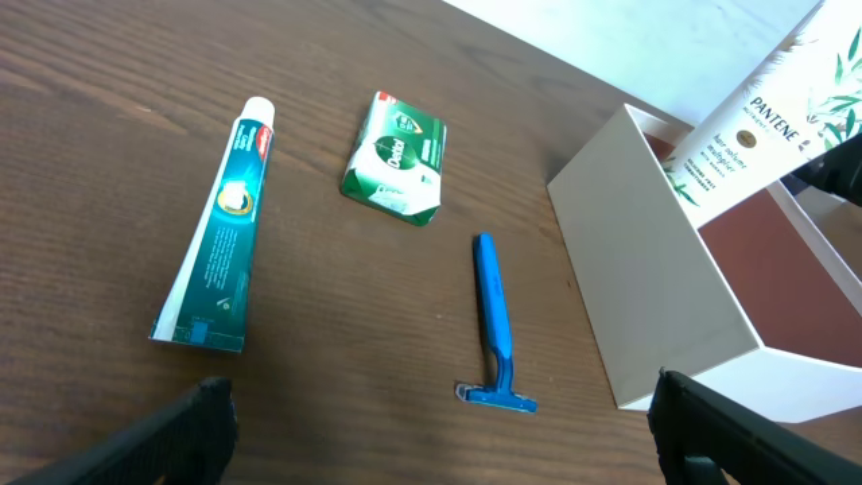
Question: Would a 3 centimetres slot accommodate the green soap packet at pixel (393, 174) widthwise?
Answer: no

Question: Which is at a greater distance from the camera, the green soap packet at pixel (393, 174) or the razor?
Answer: green soap packet

